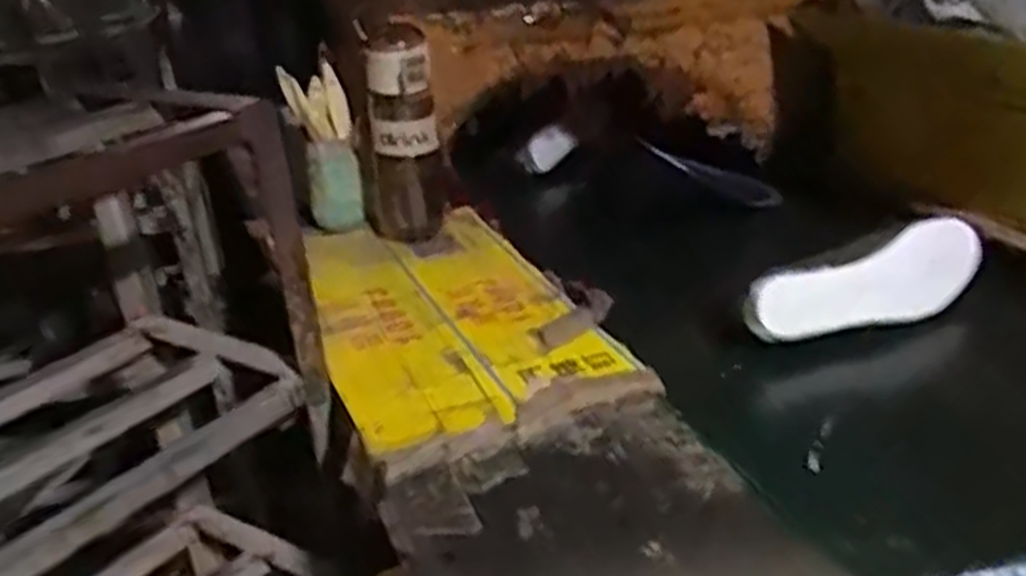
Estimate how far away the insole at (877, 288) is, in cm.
82.9
